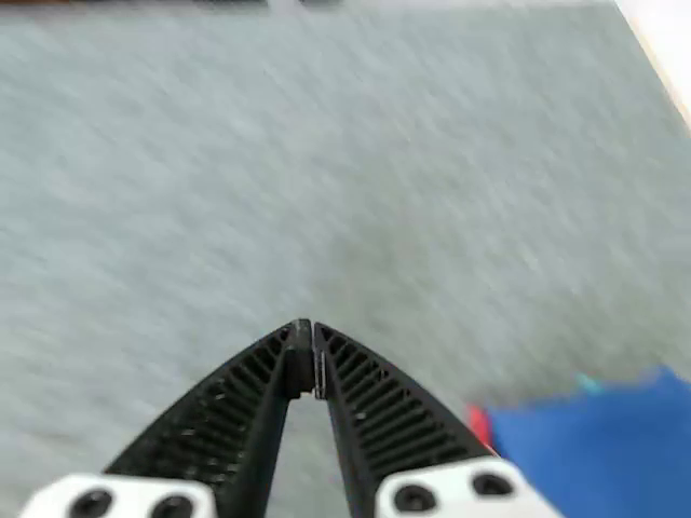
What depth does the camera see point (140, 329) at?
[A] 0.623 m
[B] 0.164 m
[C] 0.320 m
C
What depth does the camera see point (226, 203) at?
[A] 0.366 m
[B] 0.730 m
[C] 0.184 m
A
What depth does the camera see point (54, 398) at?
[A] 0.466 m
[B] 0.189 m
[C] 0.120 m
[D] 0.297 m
D
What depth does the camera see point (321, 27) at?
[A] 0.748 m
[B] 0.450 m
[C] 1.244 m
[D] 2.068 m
B
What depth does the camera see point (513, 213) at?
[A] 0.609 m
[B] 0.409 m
B
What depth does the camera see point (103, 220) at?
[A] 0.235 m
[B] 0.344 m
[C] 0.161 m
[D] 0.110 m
B
